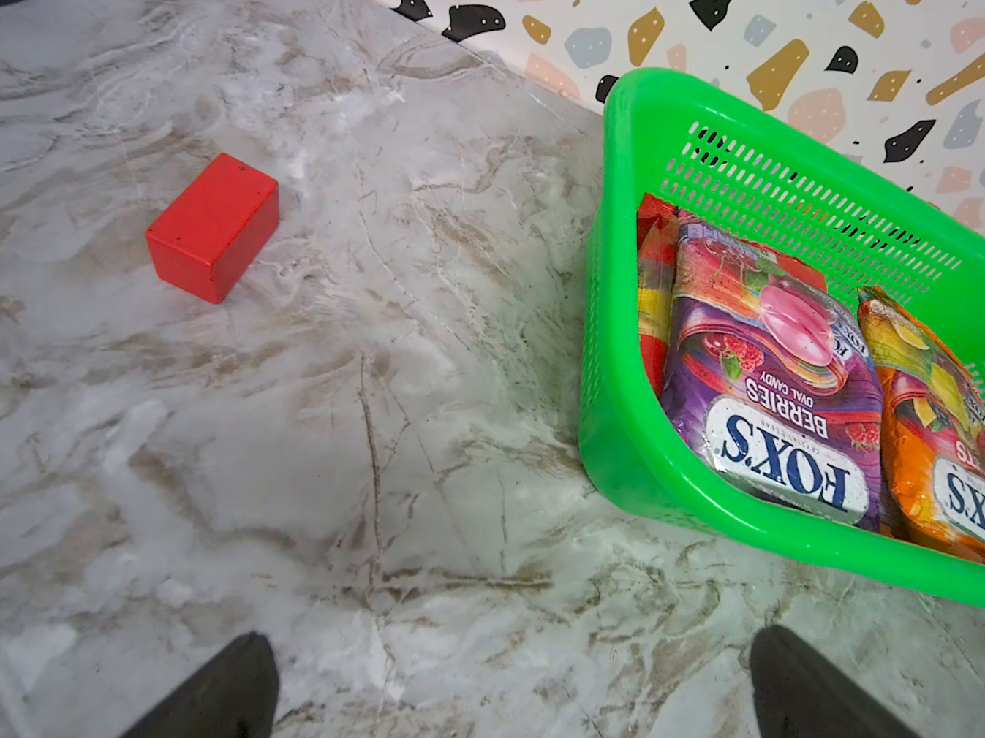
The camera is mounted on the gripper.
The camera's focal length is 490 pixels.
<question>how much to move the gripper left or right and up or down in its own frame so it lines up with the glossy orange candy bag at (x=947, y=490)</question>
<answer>right 216 millimeters, down 70 millimeters</answer>
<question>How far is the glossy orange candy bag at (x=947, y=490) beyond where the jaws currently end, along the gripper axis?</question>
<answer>132 millimeters</answer>
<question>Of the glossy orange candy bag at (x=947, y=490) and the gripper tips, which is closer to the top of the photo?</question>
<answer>the glossy orange candy bag at (x=947, y=490)</answer>
